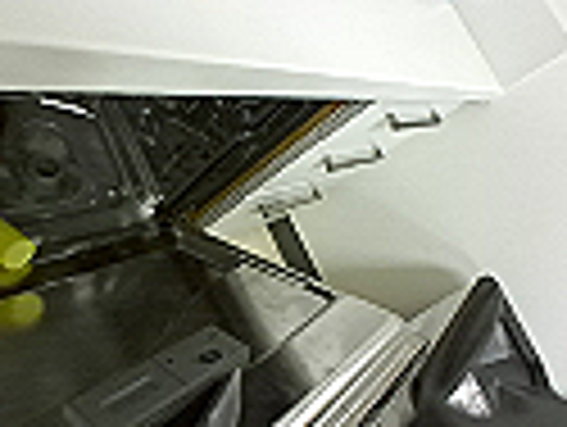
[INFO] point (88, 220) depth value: 915 mm
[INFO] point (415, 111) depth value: 847 mm
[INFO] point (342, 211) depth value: 1288 mm
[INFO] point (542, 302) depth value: 983 mm
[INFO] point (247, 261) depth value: 823 mm
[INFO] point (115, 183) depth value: 995 mm
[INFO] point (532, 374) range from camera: 972 mm
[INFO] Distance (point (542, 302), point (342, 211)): 586 mm
